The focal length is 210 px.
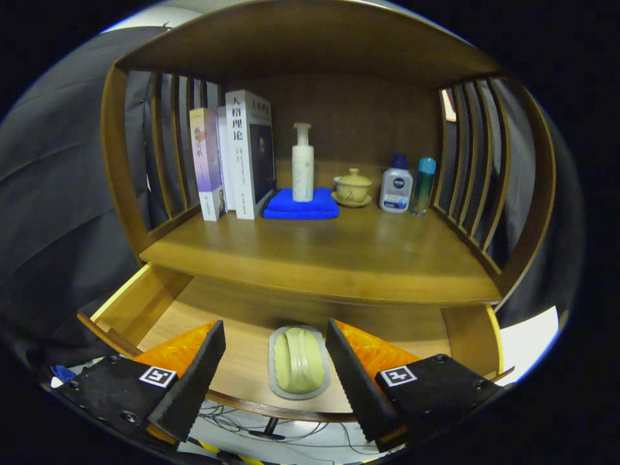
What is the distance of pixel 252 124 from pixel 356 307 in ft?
1.279

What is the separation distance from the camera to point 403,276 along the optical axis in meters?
0.232

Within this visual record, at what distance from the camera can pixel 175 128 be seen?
0.909 ft

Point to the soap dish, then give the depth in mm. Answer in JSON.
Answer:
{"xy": [299, 361], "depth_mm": 193}

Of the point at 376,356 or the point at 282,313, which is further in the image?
the point at 282,313

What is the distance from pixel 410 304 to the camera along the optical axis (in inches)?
7.74

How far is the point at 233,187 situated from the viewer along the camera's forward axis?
1.118 ft

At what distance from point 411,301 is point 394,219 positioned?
0.751ft

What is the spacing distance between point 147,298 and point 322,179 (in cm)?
46.0

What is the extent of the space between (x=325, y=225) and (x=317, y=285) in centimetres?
15.6

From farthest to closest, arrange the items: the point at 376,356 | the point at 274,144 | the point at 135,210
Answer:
the point at 274,144
the point at 135,210
the point at 376,356

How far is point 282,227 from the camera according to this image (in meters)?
0.342

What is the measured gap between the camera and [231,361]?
0.213 meters

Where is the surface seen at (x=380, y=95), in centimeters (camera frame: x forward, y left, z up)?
(37.0, -17.8, 36.2)

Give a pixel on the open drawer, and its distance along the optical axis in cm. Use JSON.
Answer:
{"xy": [248, 323], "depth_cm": 27.9}

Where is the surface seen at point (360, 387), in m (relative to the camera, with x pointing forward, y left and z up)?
(0.067, -0.026, -0.077)

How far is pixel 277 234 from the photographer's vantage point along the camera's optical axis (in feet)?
1.040

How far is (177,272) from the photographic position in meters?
0.313
